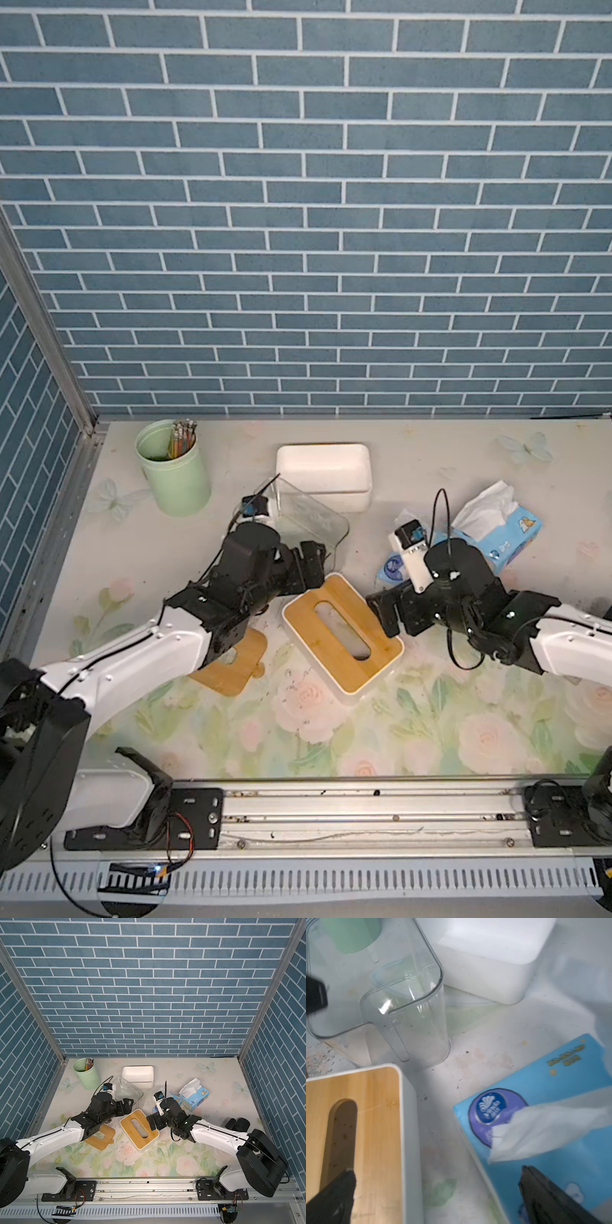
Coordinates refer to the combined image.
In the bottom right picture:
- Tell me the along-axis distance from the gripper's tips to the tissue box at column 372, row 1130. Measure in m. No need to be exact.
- 0.05 m
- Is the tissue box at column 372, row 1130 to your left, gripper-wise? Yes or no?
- Yes
